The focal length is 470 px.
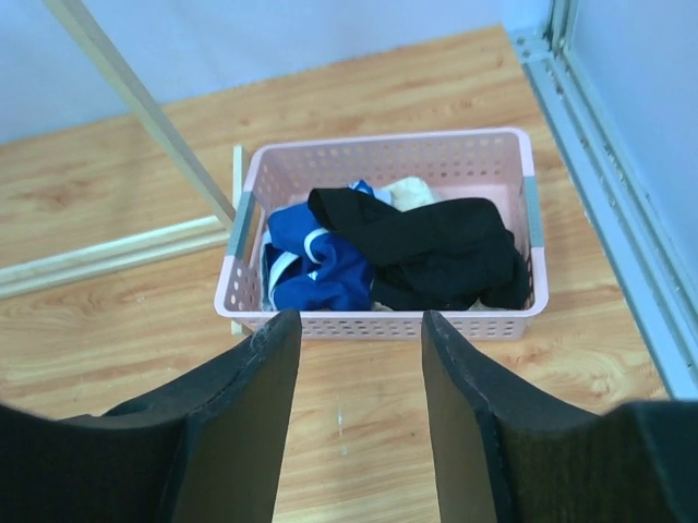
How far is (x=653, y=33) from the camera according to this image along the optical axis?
0.46 meters

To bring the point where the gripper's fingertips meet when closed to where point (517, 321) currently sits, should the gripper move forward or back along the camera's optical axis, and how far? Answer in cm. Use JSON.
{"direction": "forward", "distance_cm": 23.8}

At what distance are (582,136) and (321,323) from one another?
1.341ft

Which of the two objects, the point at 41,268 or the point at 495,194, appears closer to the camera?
the point at 495,194

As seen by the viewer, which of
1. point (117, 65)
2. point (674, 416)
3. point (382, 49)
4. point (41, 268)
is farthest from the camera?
point (382, 49)

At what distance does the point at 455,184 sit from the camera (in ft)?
1.77

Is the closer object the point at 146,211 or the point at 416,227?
the point at 416,227

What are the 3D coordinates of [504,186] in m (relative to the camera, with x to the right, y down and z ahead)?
(0.179, -0.086, 0.526)

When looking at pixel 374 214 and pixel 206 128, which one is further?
pixel 206 128

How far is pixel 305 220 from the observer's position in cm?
46.8

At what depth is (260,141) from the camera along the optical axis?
662 millimetres

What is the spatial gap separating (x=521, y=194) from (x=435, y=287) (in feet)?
0.48

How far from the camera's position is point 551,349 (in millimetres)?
429

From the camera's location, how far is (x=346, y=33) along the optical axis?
674 millimetres

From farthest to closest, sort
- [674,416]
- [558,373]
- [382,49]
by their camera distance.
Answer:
1. [382,49]
2. [558,373]
3. [674,416]

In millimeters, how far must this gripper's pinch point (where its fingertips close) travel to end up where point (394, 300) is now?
255

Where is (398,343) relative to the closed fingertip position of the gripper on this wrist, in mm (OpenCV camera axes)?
(46, 64, 318)

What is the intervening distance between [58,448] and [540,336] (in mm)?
449

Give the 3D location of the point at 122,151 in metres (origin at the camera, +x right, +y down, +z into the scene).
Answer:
(-0.335, -0.163, 0.715)

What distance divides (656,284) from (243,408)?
0.49 metres

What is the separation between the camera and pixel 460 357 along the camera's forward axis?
99mm

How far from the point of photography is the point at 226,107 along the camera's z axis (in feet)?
2.35

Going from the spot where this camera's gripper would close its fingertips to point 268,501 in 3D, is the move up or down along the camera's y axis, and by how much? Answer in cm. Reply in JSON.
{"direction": "down", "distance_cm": 3.8}

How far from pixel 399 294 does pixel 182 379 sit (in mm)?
314

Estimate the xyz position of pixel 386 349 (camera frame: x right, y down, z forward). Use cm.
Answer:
(3.8, 8.8, 46.8)

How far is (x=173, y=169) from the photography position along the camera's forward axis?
2.204 feet

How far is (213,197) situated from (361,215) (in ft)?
0.56
